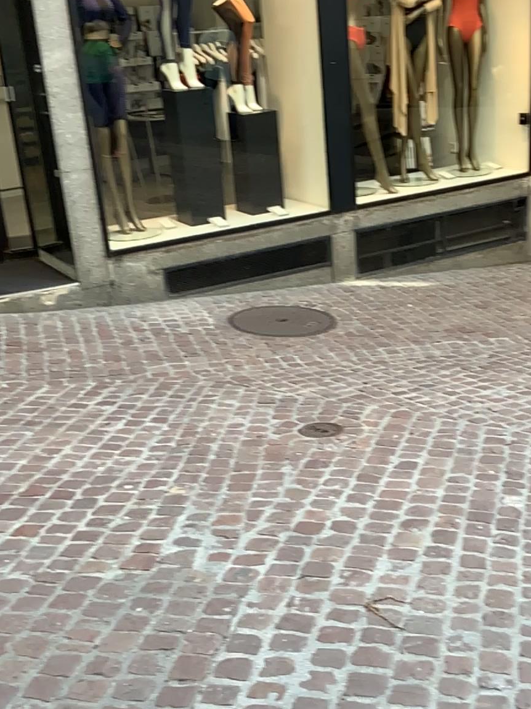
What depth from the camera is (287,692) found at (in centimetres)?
232

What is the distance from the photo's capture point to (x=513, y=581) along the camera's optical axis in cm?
280

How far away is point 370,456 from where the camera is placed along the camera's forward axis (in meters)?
3.84

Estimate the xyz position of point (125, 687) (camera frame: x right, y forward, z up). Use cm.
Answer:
(-34, 236, -81)

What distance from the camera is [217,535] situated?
3.16 meters

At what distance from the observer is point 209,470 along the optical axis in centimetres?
373

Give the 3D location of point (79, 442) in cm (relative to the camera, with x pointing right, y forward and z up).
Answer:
(-77, 409, -37)

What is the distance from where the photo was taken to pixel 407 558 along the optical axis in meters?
2.96

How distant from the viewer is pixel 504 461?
3.75m

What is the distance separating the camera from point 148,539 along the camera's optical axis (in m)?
3.14

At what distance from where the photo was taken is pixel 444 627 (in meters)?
2.56
